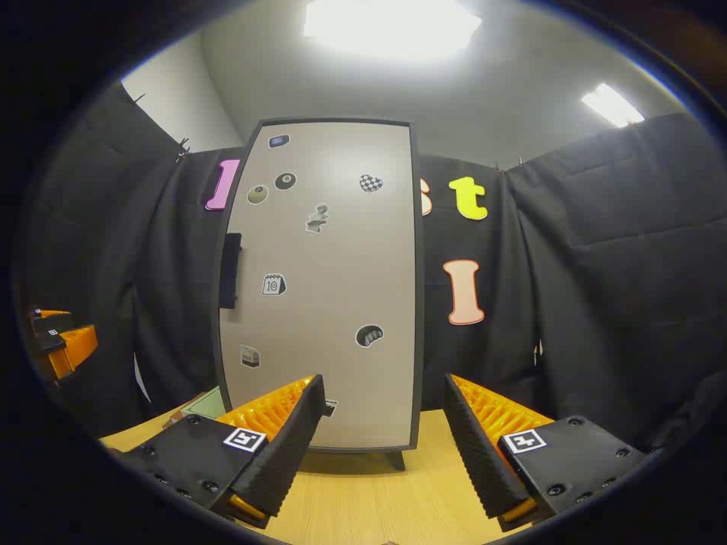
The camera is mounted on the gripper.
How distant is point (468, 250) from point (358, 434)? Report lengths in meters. 0.911
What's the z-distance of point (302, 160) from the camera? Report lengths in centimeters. 41.5
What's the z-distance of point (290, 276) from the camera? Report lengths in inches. 15.2
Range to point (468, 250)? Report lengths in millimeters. 989
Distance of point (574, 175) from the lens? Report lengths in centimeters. 59.6
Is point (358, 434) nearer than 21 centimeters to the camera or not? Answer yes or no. No
